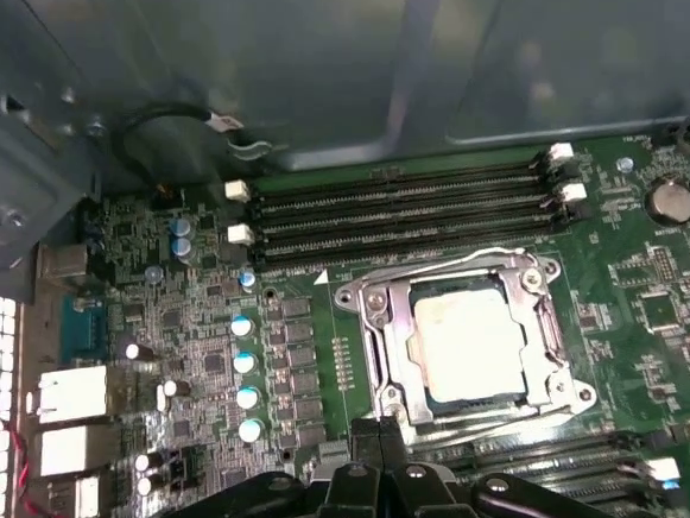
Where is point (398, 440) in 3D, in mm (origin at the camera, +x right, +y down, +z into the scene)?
(16, 53, 137)

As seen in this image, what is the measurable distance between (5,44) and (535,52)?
167 millimetres

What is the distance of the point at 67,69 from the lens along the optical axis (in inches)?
5.60

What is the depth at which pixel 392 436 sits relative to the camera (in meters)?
0.14

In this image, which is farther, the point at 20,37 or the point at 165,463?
the point at 165,463

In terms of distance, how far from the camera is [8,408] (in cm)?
15.4

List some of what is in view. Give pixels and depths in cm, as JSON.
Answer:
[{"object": "cpu cover", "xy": [539, 355], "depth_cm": 19.5}]

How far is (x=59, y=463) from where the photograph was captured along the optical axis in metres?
0.16

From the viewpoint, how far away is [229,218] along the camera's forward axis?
19.7 centimetres

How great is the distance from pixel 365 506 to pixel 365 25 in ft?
0.44

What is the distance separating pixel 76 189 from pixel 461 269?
0.505 feet

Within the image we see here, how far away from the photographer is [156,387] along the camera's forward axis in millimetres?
193

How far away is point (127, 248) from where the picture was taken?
0.690ft

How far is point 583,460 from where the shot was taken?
0.616 feet

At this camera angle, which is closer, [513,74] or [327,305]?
[513,74]

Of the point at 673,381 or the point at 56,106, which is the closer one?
the point at 56,106

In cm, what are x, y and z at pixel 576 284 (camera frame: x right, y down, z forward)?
(10.5, 1.2, 21.2)

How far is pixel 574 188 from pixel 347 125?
0.10m
